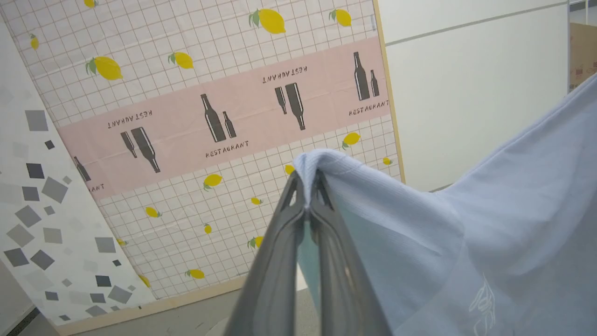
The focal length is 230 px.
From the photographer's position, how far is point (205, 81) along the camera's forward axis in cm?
80.6

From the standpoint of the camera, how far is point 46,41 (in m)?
0.701

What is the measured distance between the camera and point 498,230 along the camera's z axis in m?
0.159

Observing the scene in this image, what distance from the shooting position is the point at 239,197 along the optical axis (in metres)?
0.935

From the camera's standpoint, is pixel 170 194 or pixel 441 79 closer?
pixel 170 194

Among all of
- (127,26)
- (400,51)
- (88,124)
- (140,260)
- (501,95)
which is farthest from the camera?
(501,95)

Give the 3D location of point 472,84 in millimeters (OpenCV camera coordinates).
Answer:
(896, -382, 1136)

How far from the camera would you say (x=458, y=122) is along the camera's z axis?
1176mm

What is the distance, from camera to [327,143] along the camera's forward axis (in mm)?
895

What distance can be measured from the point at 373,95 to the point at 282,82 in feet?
1.187

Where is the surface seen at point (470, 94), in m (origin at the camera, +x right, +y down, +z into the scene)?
(0.896, -0.339, 1.146)

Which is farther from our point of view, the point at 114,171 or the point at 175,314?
the point at 175,314

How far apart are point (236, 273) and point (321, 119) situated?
31.04 inches

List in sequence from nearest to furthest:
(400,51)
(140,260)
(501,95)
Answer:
(140,260) → (400,51) → (501,95)

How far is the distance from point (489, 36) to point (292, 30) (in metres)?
1.030

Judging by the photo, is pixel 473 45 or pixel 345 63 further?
pixel 473 45

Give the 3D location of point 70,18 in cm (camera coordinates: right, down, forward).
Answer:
(-74.6, -46.4, 69.5)

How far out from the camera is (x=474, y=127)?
3.930 feet

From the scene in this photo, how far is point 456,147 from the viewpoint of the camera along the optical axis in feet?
3.975

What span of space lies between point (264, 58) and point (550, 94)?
63.39 inches

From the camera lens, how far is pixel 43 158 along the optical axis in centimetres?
79.0

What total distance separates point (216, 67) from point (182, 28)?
0.528ft

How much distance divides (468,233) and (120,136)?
1.018 meters
